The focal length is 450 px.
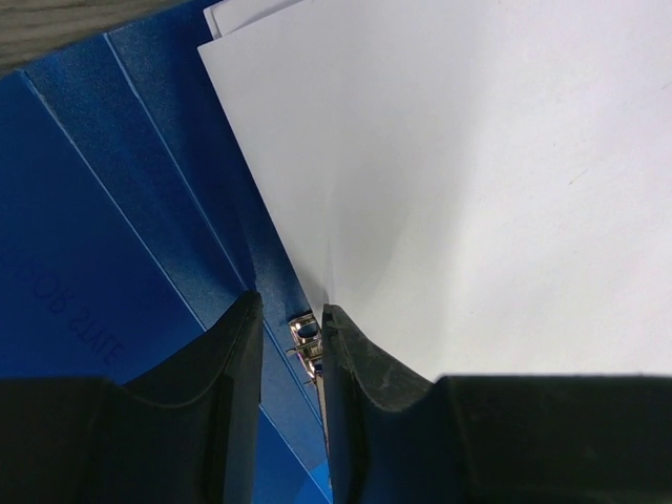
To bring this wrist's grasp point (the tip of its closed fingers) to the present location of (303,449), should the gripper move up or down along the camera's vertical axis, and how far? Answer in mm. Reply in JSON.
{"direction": "down", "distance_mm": 79}

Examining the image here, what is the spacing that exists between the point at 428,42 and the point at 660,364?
278mm

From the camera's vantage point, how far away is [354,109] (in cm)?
11.8

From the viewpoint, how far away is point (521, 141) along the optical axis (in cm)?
14.2

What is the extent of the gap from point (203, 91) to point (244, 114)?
11 mm

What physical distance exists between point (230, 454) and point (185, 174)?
7.2 cm

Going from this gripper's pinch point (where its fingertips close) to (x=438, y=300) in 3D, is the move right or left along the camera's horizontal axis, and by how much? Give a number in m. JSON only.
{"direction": "right", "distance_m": 0.054}

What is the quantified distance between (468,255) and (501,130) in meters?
0.048

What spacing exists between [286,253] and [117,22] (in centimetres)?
7.7

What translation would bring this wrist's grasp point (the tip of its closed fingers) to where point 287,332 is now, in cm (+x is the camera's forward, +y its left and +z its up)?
(1.6, 0.3, -1.1)

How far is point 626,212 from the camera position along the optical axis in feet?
0.597

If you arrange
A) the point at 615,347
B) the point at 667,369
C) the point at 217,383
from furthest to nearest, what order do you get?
the point at 667,369, the point at 615,347, the point at 217,383

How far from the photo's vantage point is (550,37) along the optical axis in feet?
0.407

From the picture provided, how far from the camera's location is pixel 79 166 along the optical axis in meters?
0.102

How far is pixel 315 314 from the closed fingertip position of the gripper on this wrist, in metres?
0.013

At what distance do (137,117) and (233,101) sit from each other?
2.3 cm

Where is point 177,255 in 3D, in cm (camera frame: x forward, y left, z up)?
(12.8, 4.6, -0.1)

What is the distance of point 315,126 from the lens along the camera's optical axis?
0.117 meters

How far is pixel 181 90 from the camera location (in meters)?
0.102

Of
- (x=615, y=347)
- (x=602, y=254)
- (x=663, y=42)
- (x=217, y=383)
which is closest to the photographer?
(x=217, y=383)

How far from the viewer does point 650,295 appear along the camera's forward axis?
0.231m

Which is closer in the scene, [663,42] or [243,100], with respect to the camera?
[243,100]

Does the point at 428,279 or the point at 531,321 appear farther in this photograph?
the point at 531,321

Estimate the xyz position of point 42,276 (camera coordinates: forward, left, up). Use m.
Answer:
(0.109, 0.075, -0.006)

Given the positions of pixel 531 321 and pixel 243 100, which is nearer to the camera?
pixel 243 100

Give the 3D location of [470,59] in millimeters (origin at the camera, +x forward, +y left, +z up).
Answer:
(120, -35, 50)

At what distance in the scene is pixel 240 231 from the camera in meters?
0.131
